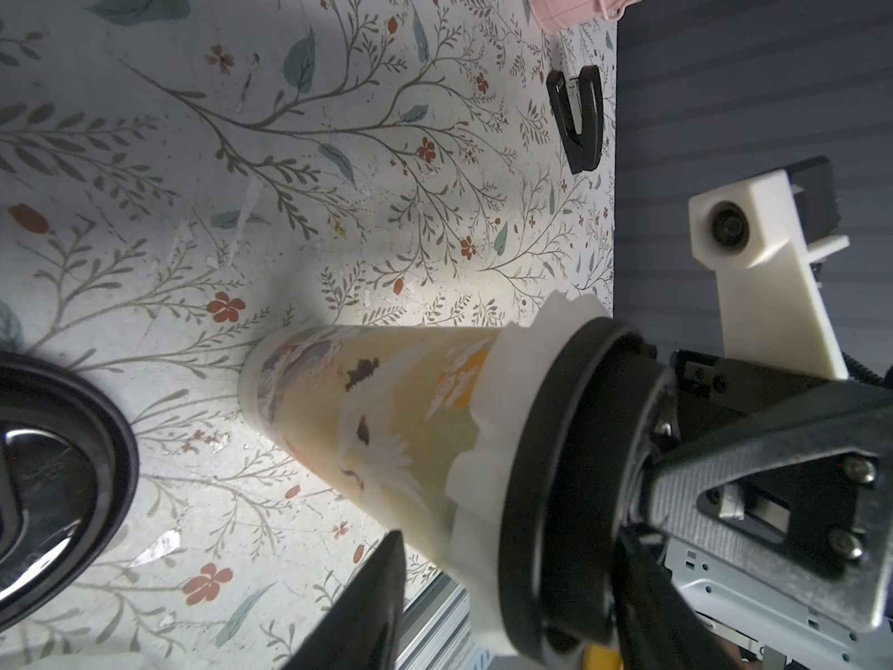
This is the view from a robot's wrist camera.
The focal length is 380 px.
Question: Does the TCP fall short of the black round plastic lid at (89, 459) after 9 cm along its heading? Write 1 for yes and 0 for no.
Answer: 0

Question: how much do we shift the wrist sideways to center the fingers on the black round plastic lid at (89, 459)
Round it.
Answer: Left by 14 cm.

